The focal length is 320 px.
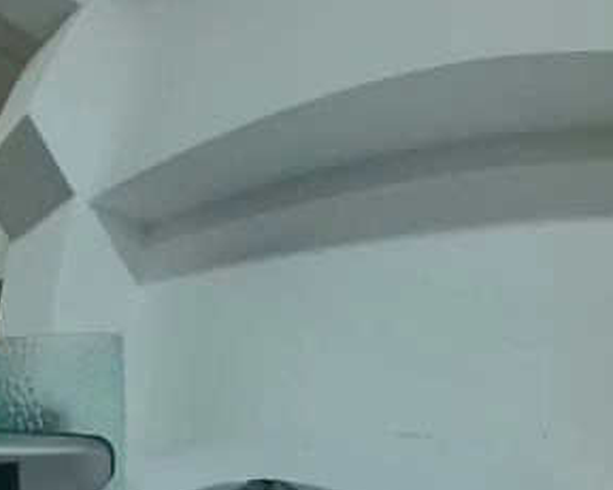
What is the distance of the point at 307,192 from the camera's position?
1.918ft

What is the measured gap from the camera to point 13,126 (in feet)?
1.735

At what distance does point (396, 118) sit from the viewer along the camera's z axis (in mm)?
472

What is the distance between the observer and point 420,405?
38.4 centimetres

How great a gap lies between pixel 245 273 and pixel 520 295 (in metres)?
0.436

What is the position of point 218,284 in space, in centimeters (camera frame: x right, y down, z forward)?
(-16.5, 7.1, 58.5)

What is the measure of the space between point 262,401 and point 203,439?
0.470ft

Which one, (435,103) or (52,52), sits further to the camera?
(52,52)

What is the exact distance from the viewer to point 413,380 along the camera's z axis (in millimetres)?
402

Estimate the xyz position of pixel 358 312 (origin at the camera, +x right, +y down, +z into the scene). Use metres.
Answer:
(0.079, 0.098, 0.469)

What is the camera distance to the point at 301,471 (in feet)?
1.308

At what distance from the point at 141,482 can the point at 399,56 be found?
0.852m

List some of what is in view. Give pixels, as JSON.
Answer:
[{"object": "cup", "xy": [52, 395]}]

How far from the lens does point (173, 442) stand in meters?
0.492

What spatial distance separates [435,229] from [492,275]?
0.352 feet

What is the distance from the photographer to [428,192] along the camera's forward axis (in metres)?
0.501

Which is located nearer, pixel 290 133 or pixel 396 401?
pixel 396 401

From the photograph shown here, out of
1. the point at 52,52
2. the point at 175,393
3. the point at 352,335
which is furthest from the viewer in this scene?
the point at 52,52
